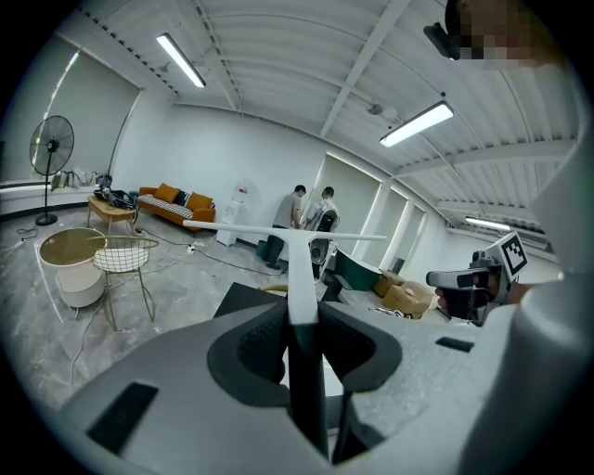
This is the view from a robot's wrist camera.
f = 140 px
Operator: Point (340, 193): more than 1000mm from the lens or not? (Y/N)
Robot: Y
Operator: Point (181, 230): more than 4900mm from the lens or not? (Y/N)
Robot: N
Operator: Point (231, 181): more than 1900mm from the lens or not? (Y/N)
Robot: Y
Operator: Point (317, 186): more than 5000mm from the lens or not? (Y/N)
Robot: N
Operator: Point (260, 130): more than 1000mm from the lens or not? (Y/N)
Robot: Y
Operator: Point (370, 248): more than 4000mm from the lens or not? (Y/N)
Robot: N
